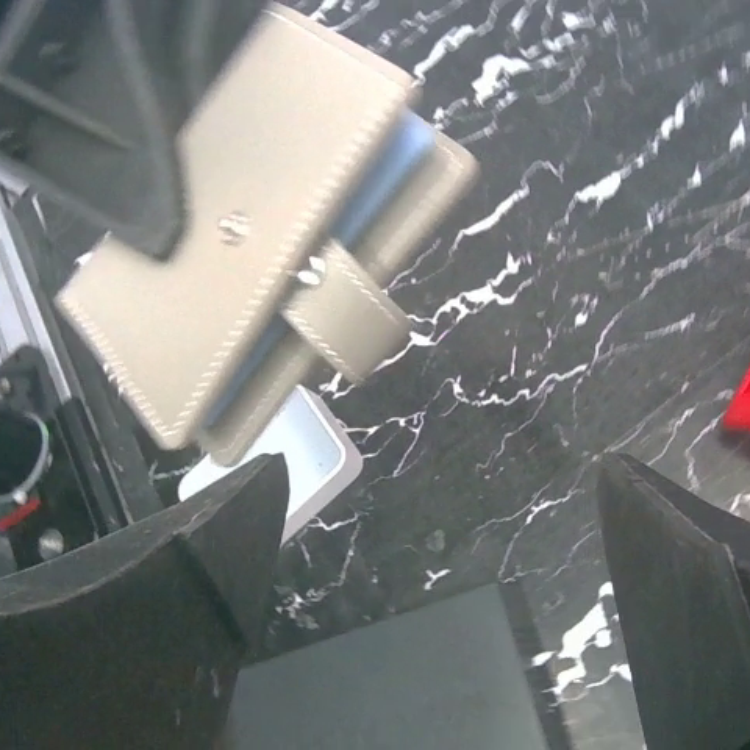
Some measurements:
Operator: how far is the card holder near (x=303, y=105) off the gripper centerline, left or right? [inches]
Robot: left 1.3 in
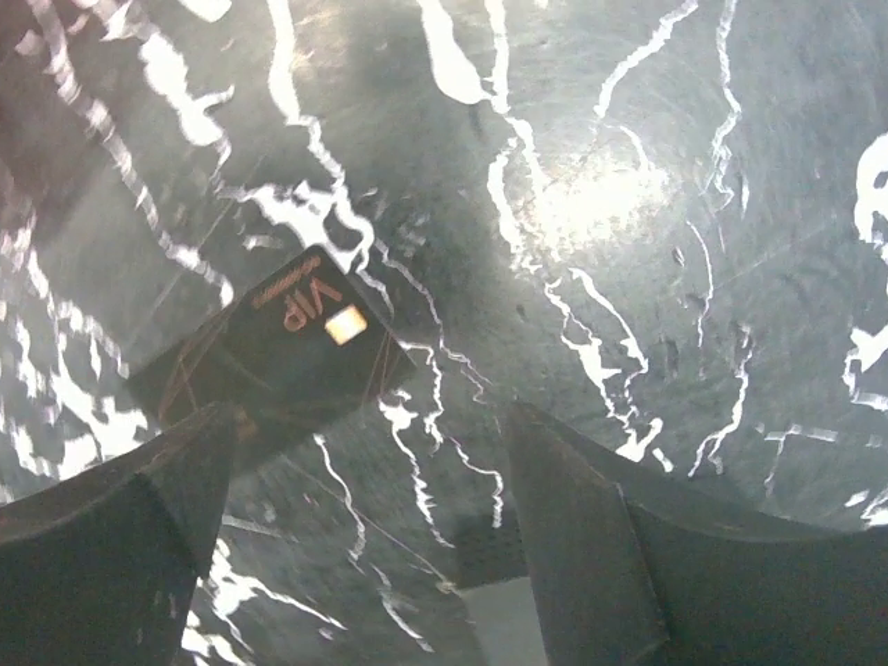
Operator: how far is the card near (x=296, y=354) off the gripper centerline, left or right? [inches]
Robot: left 0.9 in
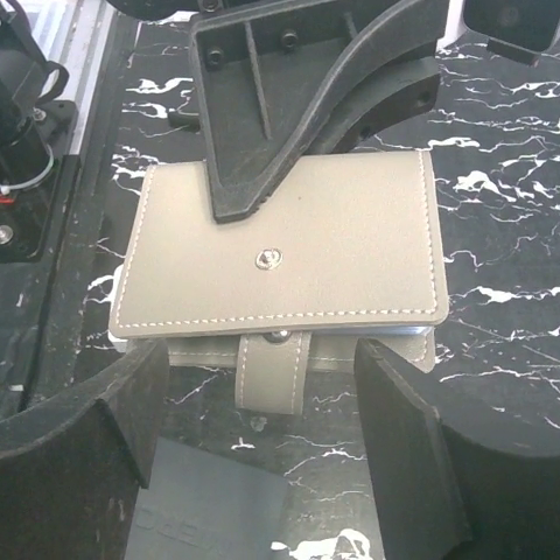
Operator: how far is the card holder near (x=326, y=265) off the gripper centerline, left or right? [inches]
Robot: right 0.8 in
